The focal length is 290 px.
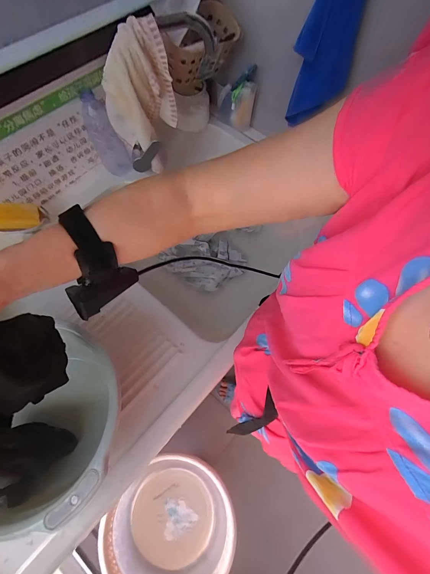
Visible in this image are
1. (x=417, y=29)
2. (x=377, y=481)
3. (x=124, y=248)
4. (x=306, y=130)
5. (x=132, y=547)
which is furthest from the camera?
(x=132, y=547)

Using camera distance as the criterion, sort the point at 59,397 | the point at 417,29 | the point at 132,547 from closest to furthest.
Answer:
the point at 59,397, the point at 417,29, the point at 132,547

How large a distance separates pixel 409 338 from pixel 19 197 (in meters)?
0.819

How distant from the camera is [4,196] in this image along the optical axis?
25.86 inches

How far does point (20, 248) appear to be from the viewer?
0.800ft

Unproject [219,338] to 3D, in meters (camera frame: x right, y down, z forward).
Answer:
(0.010, 0.129, 0.721)

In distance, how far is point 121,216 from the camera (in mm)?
270

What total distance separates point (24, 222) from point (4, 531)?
21.50 inches

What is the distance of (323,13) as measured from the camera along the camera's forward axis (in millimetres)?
482

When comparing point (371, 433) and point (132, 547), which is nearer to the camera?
point (371, 433)

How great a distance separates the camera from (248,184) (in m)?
0.265

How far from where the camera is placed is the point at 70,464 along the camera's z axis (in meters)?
0.521

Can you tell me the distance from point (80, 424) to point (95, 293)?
1.243 ft

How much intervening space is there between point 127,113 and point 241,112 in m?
0.334

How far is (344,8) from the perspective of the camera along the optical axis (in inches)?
18.97

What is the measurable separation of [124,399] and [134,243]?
1.287 ft

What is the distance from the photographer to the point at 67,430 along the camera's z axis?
1.725ft

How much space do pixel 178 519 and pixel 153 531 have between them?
8.2 centimetres

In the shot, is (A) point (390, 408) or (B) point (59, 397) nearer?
(A) point (390, 408)

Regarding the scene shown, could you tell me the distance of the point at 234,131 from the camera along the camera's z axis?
0.856 metres

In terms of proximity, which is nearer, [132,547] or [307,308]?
[307,308]

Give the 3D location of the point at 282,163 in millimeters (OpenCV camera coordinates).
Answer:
(59, -108, 250)

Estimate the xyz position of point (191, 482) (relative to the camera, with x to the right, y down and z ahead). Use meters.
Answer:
(-0.076, 0.643, 0.940)
